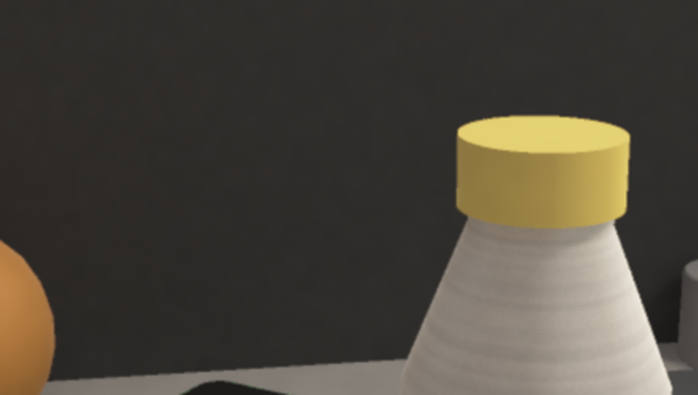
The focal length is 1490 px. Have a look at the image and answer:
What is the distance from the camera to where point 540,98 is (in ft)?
1.840

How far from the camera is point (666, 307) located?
590 mm

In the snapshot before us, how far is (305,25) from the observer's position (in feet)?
1.776

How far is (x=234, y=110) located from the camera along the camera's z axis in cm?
54.5

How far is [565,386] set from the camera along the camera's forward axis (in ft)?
0.818

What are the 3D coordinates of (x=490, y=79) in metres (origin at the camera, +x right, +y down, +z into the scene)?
(0.053, -0.044, 0.556)

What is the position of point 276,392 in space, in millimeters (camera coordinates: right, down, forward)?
(-26, 69, 527)

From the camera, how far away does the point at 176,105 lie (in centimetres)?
54.2

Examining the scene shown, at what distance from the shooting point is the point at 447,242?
1.870 feet

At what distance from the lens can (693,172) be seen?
57.7 cm

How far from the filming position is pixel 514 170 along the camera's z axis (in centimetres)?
24.8
